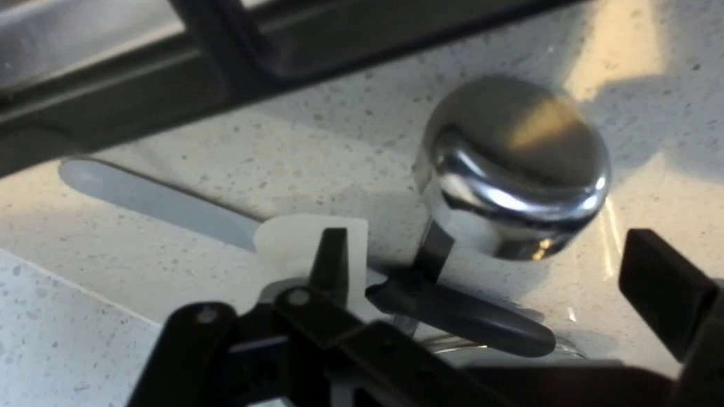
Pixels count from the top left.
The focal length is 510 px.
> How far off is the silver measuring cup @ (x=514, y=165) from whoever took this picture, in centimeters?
15.2
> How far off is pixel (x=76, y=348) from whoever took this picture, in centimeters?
27.9
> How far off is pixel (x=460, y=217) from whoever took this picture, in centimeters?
16.1
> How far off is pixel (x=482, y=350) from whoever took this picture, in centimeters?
35.7
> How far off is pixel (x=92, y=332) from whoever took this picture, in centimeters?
29.0
